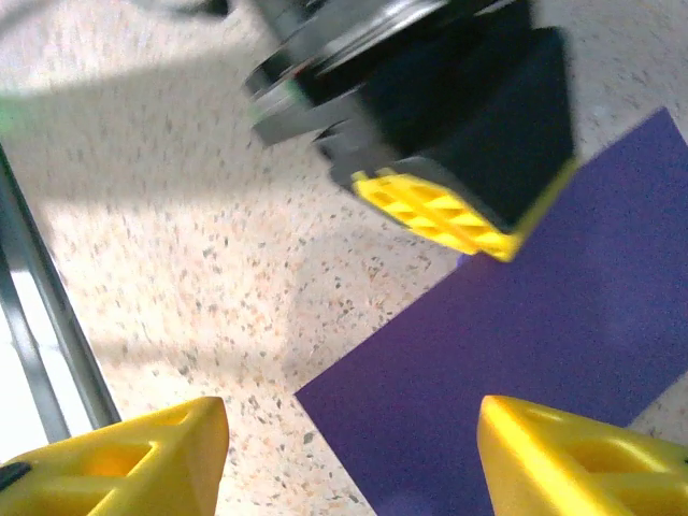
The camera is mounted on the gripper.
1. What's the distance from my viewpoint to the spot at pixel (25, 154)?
24.4 centimeters
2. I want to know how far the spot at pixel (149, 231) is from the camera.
21.7 centimeters
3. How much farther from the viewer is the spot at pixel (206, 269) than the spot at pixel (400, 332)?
7.6 centimeters
